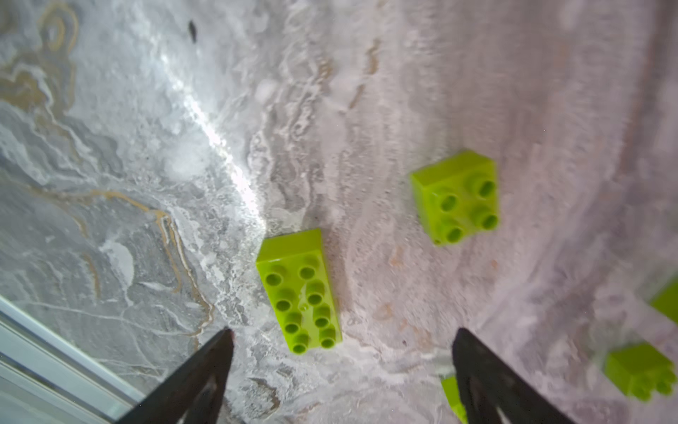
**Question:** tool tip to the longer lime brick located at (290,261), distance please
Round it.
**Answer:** approx 0.04 meters

